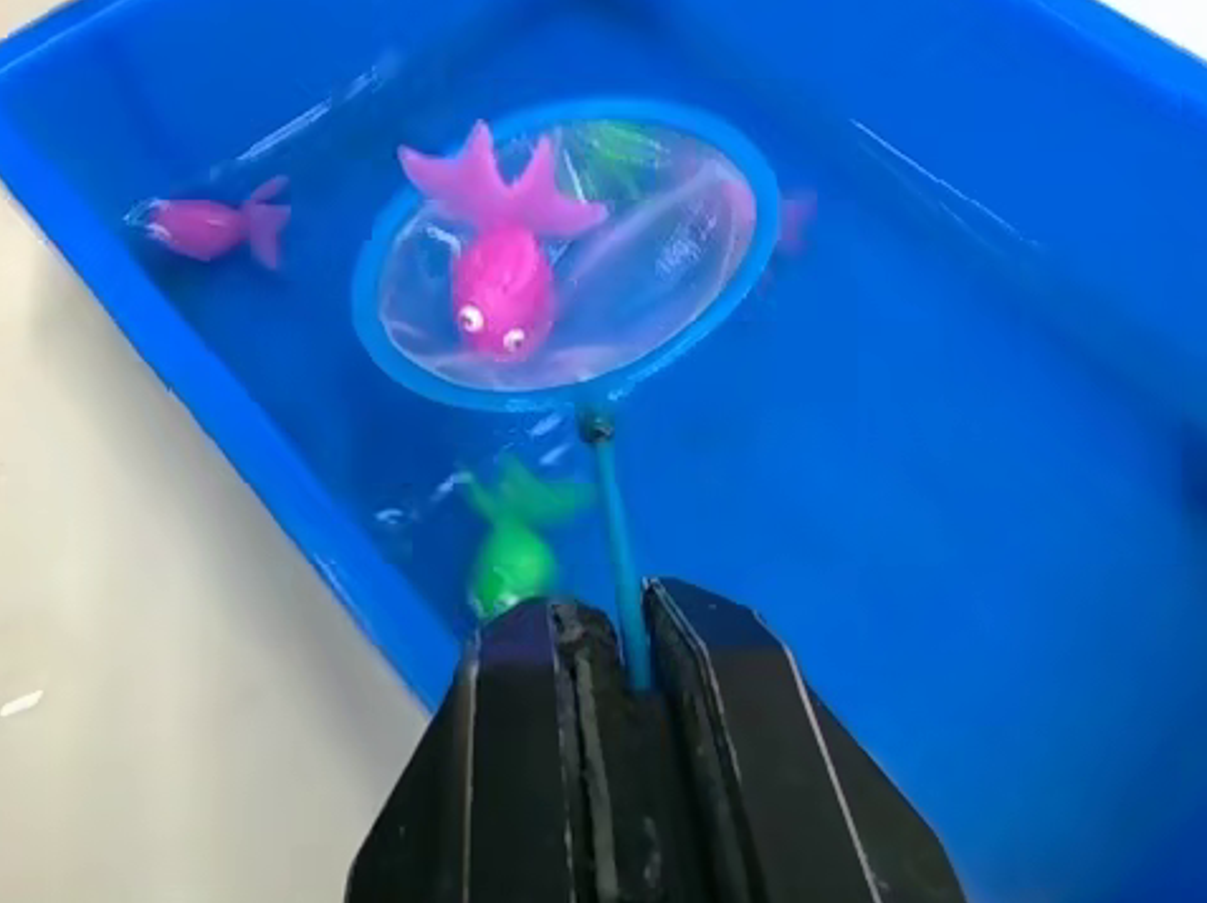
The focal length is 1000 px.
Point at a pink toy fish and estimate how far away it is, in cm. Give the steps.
Location: (502, 282)
Opposite edges: (459, 255), (602, 205)
Size in pixels = sqrt((602 - 459)^2 + (255 - 205)^2) = 151 px
Physical size: about 2.8 cm
Depth = focal length * physical size / size in pixels = 1000 * 2.8 / 151 = 18.5 cm
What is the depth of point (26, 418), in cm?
28.0
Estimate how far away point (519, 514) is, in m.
0.220
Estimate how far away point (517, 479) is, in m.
0.225
